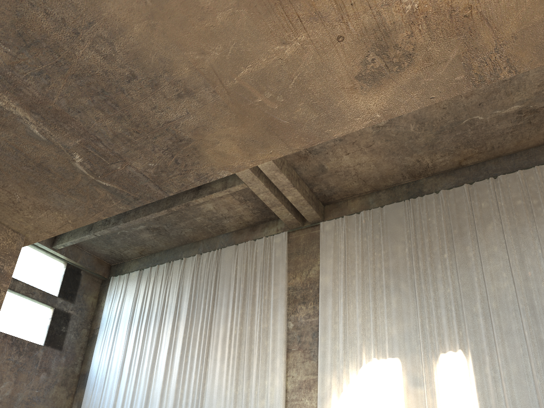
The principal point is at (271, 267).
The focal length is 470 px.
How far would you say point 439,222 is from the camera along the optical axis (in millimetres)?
11701

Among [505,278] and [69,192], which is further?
[505,278]

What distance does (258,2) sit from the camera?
2.75m

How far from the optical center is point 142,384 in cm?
1454

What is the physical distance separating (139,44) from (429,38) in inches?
72.8

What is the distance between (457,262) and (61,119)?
375 inches

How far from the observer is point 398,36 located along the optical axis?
2.90 metres

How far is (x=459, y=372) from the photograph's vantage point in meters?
9.95

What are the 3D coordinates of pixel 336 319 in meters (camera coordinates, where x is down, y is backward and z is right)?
(1.35, -12.07, 1.67)

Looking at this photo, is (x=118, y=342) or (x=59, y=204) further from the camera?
(x=118, y=342)

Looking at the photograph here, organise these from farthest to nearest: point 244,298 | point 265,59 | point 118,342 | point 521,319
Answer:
1. point 118,342
2. point 244,298
3. point 521,319
4. point 265,59

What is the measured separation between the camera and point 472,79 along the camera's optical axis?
10.3 feet

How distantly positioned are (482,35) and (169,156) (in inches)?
98.6

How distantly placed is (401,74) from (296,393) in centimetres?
985

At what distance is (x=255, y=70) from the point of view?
3179mm

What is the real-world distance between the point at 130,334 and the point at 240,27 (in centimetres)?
1421

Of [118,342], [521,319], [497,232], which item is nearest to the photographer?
[521,319]

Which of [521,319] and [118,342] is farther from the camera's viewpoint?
[118,342]

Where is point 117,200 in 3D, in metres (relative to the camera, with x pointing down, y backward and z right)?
(-0.66, -4.65, -1.54)

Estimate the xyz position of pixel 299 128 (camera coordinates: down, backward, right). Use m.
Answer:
(-1.08, -3.65, 0.22)

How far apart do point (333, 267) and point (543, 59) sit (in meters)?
9.82

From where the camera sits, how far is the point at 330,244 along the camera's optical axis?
13117 millimetres

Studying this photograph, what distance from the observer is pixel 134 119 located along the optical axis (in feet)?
12.0
